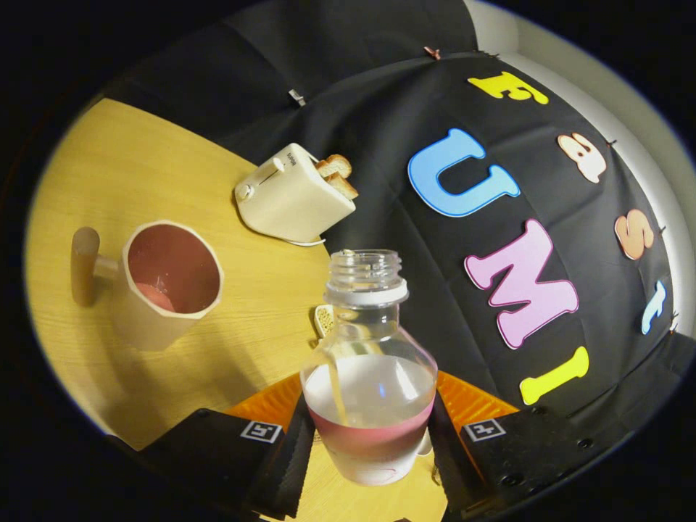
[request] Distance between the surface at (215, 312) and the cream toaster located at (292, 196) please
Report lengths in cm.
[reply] About 23.5 centimeters, straight-line.
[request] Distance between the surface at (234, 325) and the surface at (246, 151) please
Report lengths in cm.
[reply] About 95.0 centimeters, straight-line.
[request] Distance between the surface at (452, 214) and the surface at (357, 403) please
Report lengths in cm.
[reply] About 64.5 centimeters, straight-line.
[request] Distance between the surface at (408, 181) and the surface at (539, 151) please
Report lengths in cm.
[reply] About 50.0 centimeters, straight-line.
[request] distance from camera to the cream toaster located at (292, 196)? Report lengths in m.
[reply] 0.370 meters, roughly.
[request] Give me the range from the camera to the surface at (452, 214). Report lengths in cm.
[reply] Depth: 61.3 centimeters.
